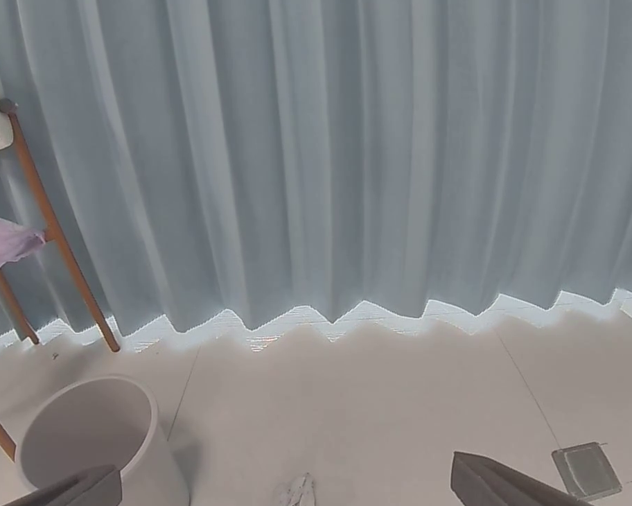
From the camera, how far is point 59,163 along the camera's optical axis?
2.290 feet

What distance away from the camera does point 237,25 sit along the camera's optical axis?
0.646 meters

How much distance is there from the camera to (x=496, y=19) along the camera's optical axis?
61.8 centimetres

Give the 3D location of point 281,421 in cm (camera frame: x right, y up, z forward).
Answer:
(-6.8, -34.9, 69.5)

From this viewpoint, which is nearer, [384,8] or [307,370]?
[384,8]

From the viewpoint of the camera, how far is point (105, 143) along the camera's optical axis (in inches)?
30.09

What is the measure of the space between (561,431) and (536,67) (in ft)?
2.491

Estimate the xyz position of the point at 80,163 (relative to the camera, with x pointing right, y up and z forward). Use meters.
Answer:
(-0.544, 0.223, 0.733)

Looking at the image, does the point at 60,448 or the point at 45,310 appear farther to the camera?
the point at 45,310

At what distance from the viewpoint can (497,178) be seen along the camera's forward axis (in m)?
0.787

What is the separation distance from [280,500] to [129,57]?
89.1cm

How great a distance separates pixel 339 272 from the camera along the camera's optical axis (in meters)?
0.892

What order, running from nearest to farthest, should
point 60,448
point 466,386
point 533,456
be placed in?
point 60,448 < point 533,456 < point 466,386

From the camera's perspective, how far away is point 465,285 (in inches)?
36.25

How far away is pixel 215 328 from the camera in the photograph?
3.280 feet

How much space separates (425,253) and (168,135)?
0.658m

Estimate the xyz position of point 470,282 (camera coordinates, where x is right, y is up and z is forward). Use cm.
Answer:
(41.0, -7.2, 91.5)

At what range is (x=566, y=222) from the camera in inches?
32.66

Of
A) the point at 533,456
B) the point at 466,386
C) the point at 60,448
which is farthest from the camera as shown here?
the point at 466,386

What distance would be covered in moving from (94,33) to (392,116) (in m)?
0.641

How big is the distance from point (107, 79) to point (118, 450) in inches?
28.91

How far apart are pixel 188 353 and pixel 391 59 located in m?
0.847
